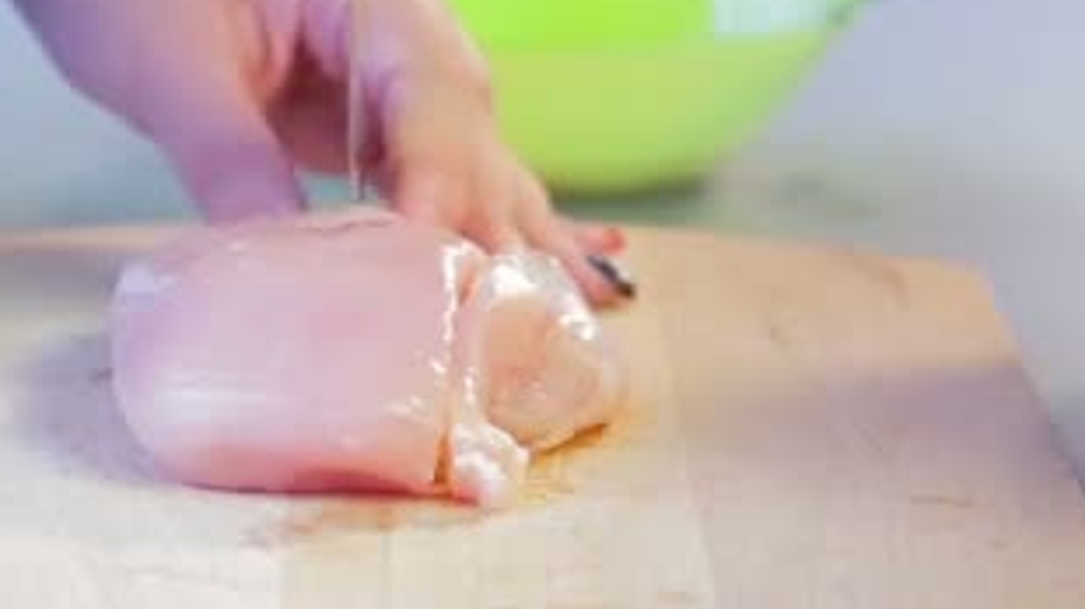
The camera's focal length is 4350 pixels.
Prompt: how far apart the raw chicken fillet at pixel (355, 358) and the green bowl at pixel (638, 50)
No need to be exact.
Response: The estimated distance from the green bowl at pixel (638, 50) to the raw chicken fillet at pixel (355, 358) is 26 cm.

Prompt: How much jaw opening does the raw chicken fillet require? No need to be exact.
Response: The real-world width of the raw chicken fillet is close to 7 cm.

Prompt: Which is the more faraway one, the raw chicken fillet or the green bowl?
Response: Between the raw chicken fillet and the green bowl, the greater distance from the camera belongs to the green bowl.

